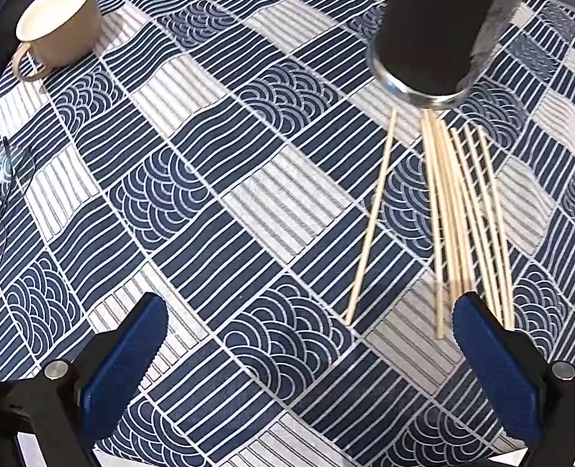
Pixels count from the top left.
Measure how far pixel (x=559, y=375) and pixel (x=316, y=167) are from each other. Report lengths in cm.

24.0 centimeters.

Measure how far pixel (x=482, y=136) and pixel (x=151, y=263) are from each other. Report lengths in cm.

31.0 centimeters.

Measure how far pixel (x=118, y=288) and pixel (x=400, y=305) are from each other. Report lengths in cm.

21.5 centimeters.

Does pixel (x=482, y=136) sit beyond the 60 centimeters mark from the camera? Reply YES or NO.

NO.

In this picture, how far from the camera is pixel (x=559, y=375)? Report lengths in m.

0.062 meters.

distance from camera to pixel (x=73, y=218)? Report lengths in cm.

26.3 centimeters.

